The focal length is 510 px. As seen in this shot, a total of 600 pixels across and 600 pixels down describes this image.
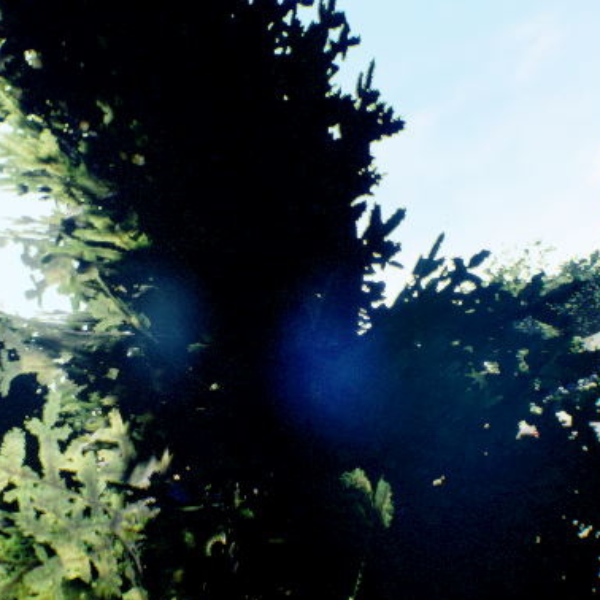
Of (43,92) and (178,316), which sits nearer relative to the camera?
(178,316)

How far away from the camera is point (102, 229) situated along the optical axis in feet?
13.5

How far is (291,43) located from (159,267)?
2.95 m

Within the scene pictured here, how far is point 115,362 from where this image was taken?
4519mm

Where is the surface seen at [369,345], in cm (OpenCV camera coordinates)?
(67, 48, 528)

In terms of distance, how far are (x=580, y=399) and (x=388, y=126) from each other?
5805 cm

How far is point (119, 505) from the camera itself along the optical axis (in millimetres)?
3794

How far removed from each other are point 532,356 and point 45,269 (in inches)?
238

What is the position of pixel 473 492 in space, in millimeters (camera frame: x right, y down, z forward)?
(1191, 1361, 3625)

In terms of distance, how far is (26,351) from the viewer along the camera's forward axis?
16.7 feet

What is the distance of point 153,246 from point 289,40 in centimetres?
291

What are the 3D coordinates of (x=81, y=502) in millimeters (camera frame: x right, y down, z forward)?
(-1666, 1547, 3579)

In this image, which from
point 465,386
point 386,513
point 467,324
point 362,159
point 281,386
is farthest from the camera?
point 467,324

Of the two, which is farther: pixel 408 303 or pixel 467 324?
pixel 467 324

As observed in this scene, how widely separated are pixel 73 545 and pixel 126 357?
1.74 metres

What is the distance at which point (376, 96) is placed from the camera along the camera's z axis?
7.07 m

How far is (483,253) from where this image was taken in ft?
15.8

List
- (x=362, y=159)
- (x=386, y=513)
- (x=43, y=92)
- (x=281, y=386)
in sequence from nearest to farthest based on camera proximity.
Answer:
1. (x=386, y=513)
2. (x=281, y=386)
3. (x=362, y=159)
4. (x=43, y=92)

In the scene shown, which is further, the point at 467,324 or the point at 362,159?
the point at 467,324

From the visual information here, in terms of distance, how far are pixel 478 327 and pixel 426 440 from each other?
5.37 feet

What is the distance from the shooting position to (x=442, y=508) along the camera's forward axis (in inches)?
146

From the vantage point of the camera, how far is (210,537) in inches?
173

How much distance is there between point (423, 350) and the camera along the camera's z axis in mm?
4523
